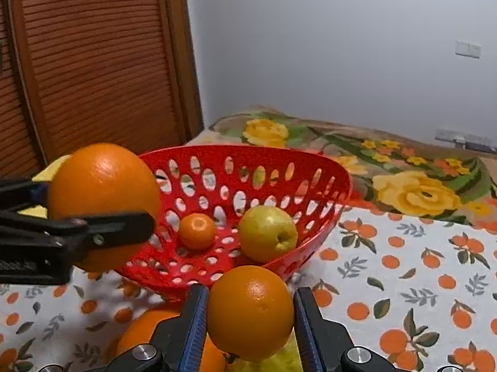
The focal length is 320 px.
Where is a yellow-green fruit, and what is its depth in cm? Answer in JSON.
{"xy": [267, 234], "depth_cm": 29.5}
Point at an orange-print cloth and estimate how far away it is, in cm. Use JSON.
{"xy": [439, 298], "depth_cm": 25.9}
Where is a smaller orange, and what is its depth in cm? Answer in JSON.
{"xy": [251, 311], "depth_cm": 10.7}
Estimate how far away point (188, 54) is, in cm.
210.5
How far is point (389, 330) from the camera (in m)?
0.241
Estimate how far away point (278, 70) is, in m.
2.087
